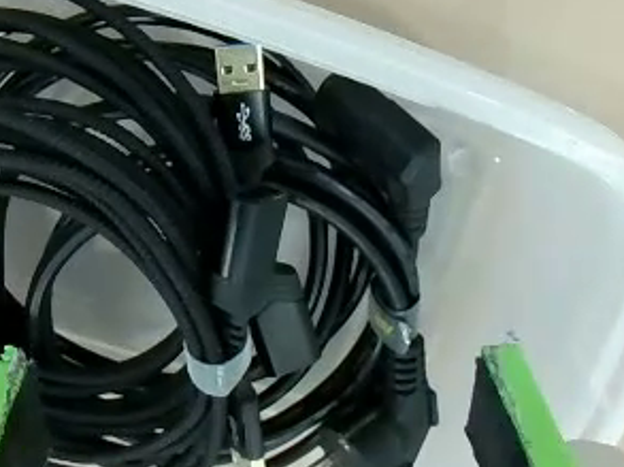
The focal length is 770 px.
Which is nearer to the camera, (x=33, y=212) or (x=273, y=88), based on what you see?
(x=273, y=88)

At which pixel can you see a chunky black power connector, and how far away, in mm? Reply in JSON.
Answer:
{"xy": [388, 146], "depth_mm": 212}

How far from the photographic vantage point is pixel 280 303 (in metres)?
0.202

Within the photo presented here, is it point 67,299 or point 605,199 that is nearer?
point 605,199

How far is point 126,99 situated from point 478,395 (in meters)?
0.115

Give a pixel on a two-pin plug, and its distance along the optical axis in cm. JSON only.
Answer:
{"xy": [356, 455], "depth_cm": 27.0}

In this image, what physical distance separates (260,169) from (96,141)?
0.154 feet

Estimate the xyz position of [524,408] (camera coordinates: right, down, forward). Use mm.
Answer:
(36, 30, 125)

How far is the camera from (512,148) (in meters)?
0.284

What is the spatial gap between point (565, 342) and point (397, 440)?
0.098 meters

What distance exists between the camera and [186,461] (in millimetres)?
241

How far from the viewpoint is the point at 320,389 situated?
27.7cm

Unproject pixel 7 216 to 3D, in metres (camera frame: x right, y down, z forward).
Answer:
(-0.111, -0.005, 0.269)

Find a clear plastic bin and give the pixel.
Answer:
(580,199)

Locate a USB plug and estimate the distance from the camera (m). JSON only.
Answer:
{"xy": [241, 77], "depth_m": 0.194}

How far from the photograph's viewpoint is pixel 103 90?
0.194m

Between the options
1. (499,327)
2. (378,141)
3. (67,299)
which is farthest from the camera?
(499,327)

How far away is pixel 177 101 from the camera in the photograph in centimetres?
19.6

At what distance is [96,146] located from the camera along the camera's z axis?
0.570 ft

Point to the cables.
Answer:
[122,222]

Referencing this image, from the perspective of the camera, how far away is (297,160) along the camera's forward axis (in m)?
0.216

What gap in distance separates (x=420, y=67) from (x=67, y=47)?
0.093m
